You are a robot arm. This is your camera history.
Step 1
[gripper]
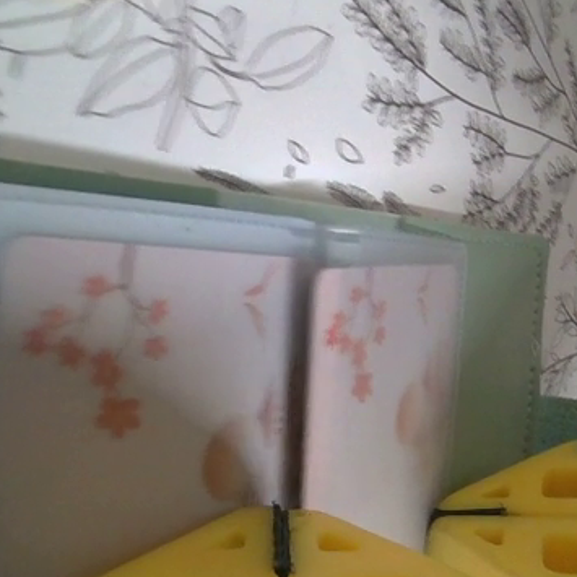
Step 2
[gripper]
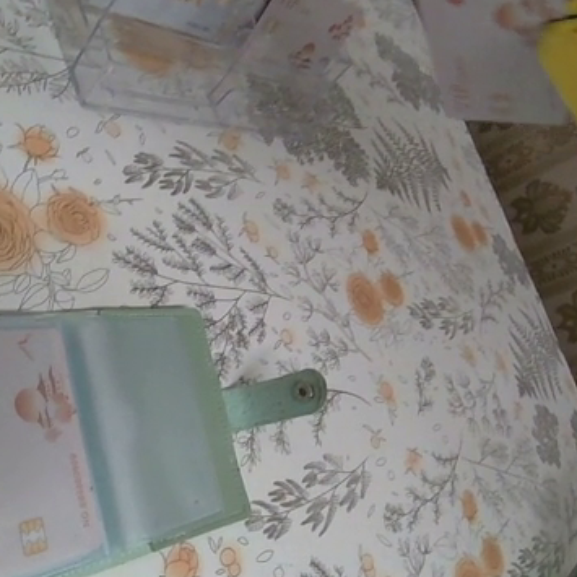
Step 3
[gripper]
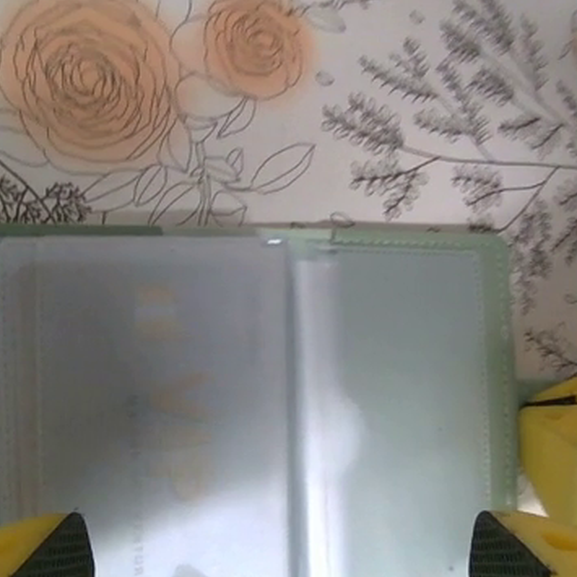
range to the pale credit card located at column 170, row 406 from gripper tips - 6 centimeters
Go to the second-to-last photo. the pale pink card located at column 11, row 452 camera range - 23 centimeters
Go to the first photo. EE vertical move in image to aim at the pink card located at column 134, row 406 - up
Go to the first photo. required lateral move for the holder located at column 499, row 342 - right
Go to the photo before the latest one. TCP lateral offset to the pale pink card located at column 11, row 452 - left by 9 centimeters
